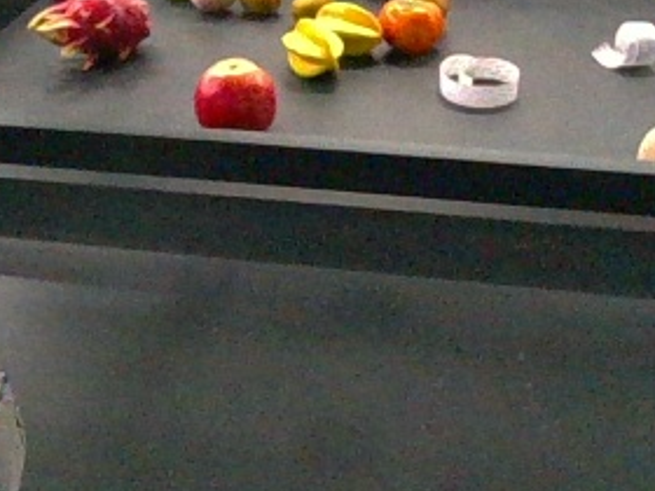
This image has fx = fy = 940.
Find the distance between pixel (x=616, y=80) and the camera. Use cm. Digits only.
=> 116.9
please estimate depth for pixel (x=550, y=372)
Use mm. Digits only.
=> 734
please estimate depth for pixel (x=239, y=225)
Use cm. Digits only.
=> 84.1
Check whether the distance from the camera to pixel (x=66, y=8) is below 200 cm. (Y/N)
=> Y
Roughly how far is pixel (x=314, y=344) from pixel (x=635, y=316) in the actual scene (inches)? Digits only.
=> 10.7
